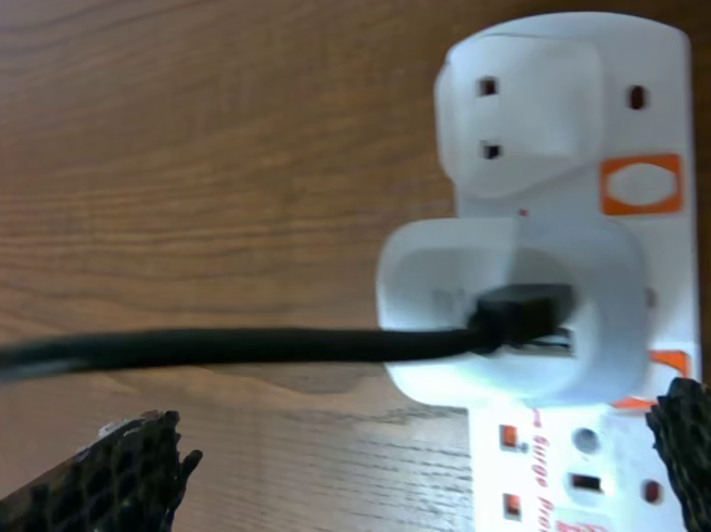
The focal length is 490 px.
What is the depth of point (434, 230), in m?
0.126
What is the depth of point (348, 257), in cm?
20.3
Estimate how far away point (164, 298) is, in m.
0.253
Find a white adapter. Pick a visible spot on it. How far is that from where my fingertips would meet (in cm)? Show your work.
Where the fingertips would meet: at (398, 439), depth ~ 9.5 cm
White adapter: at (564, 94), depth ~ 13.5 cm
Ahead = object depth - fingertip depth = 13.5 - 9.5 = 4.0 cm
Right of the fingertips ~ 4.6 cm
Down from the fingertips ~ -8.2 cm
Straight-line distance = sqrt(ahead**2 + right**2 + down**2) = sqrt(4.0**2 + 4.6**2 + (-8.2)**2) = 10.2 cm
